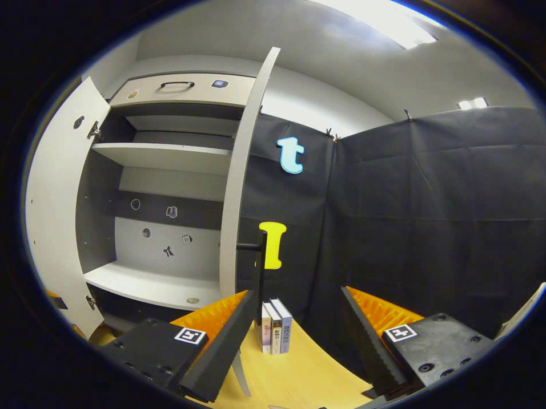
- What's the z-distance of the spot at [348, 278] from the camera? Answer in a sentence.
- Measured from the camera, the spot at [348, 278] is 88.7 cm away.
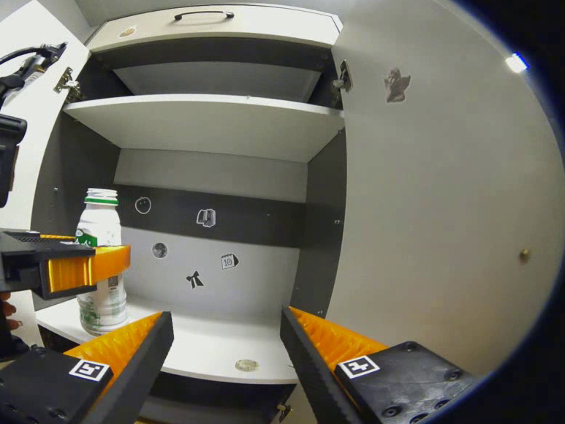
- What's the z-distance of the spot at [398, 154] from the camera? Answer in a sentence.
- Measured from the camera, the spot at [398, 154] is 18.4 cm away.
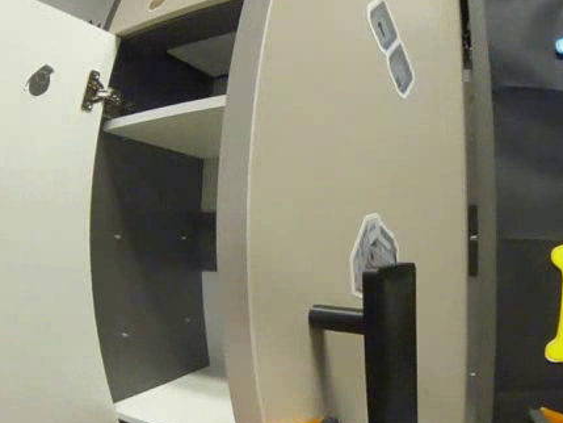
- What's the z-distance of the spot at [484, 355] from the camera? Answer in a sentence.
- Measured from the camera, the spot at [484, 355] is 29.1 cm away.
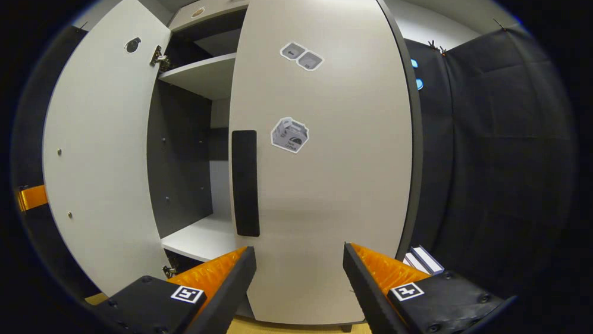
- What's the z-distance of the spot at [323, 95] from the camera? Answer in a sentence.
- Measured from the camera, the spot at [323, 95] is 22.9 cm away.
